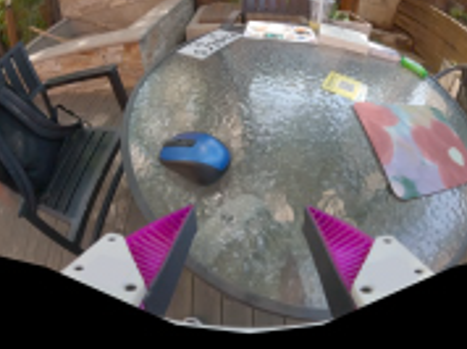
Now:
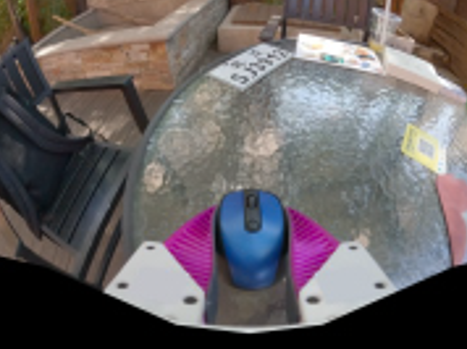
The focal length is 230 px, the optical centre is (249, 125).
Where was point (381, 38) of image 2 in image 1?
[318, 17]
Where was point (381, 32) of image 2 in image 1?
[318, 13]
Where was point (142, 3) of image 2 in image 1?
[114, 10]
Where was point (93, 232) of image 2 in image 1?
[86, 198]
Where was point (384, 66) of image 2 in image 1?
[318, 38]
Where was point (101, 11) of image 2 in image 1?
[74, 20]
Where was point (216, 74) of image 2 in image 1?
[181, 52]
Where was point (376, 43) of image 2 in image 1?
[314, 22]
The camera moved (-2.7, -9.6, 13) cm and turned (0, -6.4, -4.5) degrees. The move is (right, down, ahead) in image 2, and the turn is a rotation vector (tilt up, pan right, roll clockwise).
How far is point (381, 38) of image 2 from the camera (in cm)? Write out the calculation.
In image 1: (318, 17)
Lens distortion: too large to triangulate
Depth by eye ≈ 49.6 cm
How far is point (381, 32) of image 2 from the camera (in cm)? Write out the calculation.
In image 1: (318, 13)
Lens distortion: too large to triangulate
Depth by eye ≈ 48.7 cm
